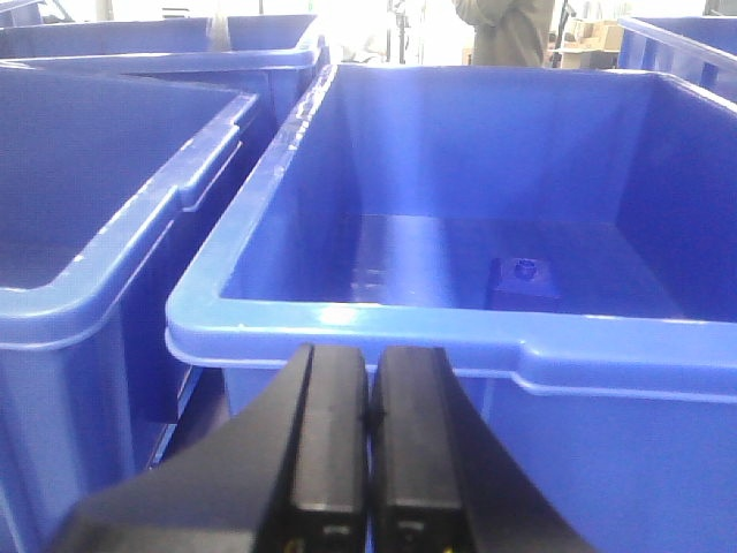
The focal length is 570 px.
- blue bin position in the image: <347, 328>
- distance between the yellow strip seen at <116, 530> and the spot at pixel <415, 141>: not visible
